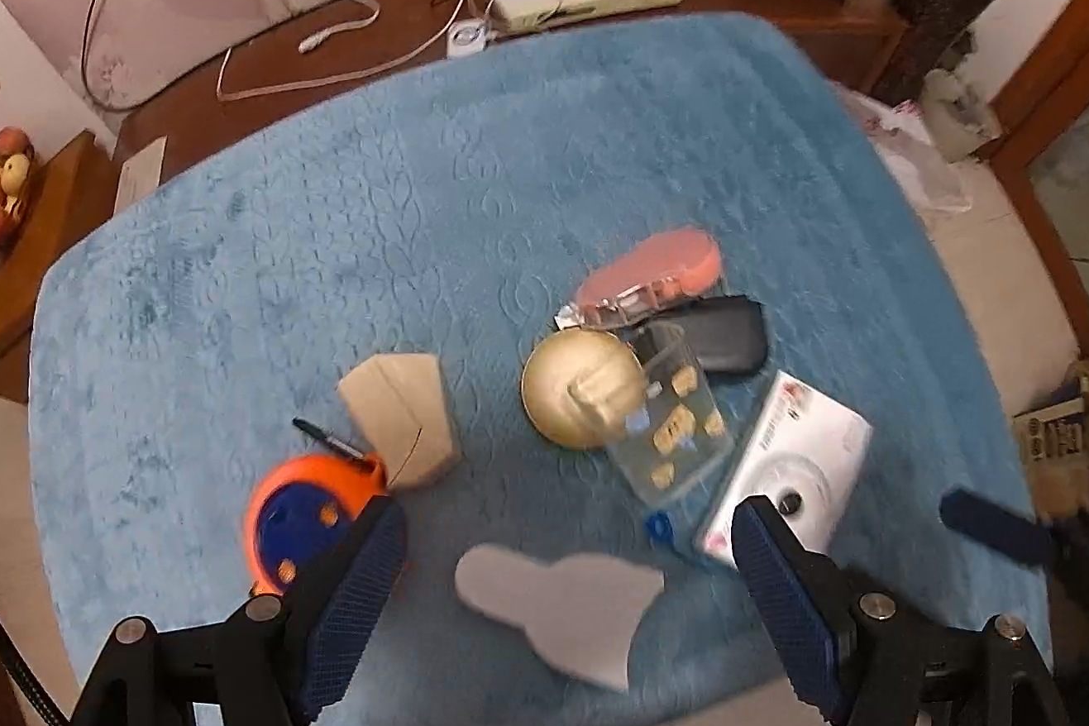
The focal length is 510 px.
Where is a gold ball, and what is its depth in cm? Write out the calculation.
Position in the image: (576, 388)
Edge pixels: (549, 440), (612, 335)
Span in pixels = √((612 - 549)² + (440 - 335)²) = 122 px
Real span ≈ 5.3 cm
Depth = focal length × real span / span in pixels = 510 × 5.3 / 122 = 22.2 cm
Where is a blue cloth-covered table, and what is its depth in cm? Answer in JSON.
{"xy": [398, 230], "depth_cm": 25.4}
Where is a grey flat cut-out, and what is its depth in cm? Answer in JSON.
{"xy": [563, 601], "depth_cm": 19.1}
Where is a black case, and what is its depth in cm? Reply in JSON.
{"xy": [721, 333], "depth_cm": 21.6}
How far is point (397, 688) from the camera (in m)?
0.195
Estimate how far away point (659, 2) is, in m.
0.695
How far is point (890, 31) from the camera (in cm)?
77.5
